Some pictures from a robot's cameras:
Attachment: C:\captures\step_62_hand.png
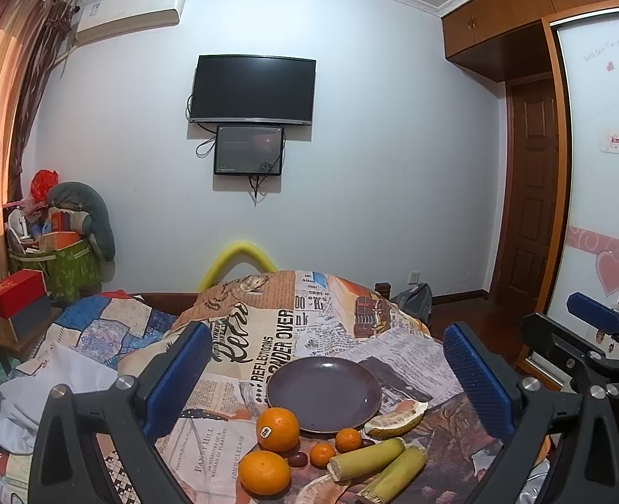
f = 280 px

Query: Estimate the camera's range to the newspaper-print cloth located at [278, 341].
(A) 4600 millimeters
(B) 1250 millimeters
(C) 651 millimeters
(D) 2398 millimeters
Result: C
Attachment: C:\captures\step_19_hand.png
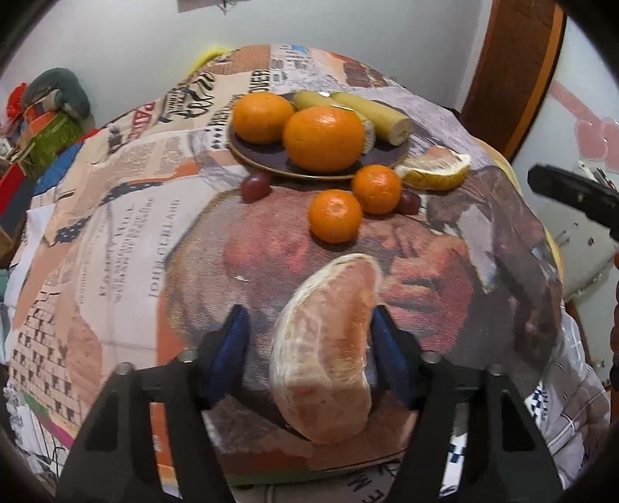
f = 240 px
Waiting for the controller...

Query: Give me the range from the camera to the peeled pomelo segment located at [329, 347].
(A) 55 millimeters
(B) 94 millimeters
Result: B
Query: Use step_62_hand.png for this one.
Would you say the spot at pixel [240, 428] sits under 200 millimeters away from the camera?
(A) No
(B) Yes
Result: A
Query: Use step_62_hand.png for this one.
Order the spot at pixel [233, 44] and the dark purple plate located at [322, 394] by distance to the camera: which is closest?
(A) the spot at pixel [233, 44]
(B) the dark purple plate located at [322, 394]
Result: B
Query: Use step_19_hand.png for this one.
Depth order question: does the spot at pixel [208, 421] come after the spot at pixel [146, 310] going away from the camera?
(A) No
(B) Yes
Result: A
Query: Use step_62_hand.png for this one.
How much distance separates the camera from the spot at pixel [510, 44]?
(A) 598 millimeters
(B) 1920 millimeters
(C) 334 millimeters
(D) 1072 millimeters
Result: D
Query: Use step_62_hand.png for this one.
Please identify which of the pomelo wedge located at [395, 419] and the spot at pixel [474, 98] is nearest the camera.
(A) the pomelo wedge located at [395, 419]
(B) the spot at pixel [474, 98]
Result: A
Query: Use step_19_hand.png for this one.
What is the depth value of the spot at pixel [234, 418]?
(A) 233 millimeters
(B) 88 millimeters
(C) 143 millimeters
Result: B
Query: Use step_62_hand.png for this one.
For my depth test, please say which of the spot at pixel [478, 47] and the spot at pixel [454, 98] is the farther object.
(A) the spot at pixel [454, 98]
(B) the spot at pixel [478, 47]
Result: A
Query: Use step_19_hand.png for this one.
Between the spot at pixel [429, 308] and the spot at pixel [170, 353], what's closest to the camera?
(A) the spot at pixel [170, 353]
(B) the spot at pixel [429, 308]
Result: A
